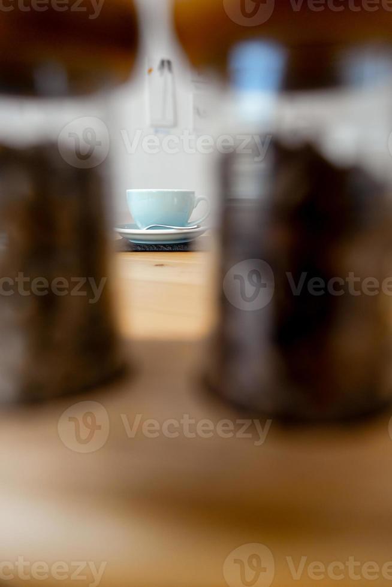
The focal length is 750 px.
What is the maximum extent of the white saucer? 0.14 metres
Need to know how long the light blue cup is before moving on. 0.14 metres
